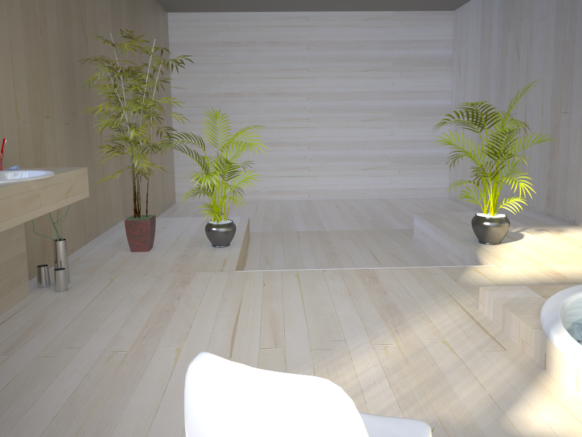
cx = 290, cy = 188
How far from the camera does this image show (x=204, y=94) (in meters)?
8.11

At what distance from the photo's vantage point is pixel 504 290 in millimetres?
2664

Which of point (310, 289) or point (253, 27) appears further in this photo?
point (253, 27)

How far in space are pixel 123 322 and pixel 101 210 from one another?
237cm

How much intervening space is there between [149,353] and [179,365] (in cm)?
20

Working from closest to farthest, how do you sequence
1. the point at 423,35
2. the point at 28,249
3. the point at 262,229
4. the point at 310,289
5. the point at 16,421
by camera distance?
1. the point at 16,421
2. the point at 310,289
3. the point at 28,249
4. the point at 262,229
5. the point at 423,35

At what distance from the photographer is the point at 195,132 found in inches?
322

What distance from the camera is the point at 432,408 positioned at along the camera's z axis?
180cm

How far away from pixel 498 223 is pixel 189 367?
374 centimetres

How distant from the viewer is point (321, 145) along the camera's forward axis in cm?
828

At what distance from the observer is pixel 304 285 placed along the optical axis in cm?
317

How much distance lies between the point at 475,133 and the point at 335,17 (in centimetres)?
285

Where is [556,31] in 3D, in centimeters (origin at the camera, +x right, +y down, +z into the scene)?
(273, -161, 518)

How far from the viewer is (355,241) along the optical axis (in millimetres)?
5433

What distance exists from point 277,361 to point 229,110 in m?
6.37

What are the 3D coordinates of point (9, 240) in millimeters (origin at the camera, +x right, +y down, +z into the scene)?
(-1594, 295, 2848)

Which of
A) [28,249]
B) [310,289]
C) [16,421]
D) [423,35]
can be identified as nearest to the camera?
[16,421]

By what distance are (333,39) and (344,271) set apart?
548 cm

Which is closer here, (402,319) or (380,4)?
(402,319)

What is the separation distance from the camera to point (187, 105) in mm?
8121

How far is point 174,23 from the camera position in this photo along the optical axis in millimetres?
7946

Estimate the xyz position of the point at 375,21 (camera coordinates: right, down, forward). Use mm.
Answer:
(1350, -2668, 8049)

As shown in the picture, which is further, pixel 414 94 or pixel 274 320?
pixel 414 94
